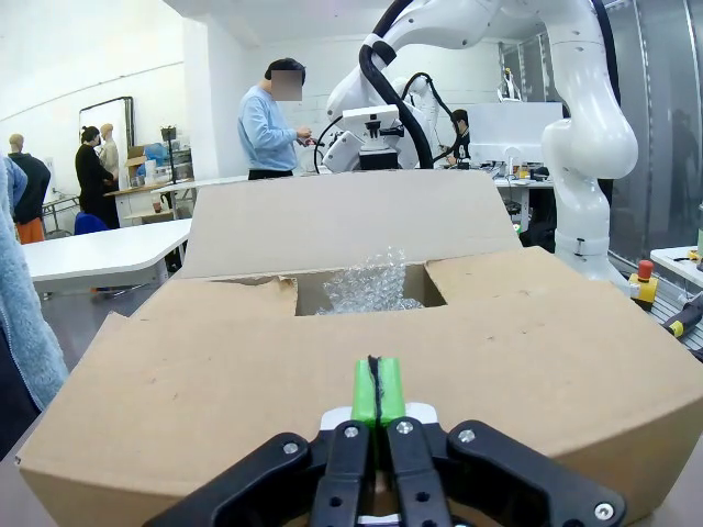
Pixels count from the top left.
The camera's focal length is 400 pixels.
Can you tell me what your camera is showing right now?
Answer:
A large cardboard box with clear packing material showing through its opening sits in front of my green-tipped gripper, with a white robot arm and several people and mannequins in the room behind it.
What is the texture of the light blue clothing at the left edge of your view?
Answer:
Fuzzy and fleecy
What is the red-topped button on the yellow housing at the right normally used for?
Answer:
It is normally used to stop a machine quickly in an emergency.
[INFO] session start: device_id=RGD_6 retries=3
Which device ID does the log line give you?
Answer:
The device ID in the log line is RGD_6.
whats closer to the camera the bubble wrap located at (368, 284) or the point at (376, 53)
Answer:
bubble wrap located at (368, 284)
